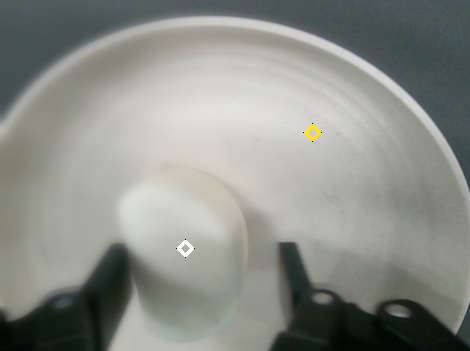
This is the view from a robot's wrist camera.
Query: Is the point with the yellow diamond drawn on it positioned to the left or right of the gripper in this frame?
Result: right
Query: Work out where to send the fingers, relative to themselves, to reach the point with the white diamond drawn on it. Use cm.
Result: 0.6 cm left, then 2.0 cm up, then 1.6 cm back
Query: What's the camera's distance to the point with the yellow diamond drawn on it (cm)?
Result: 16.7 cm
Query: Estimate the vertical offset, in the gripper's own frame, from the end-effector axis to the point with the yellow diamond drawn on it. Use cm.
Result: 5.9 cm up
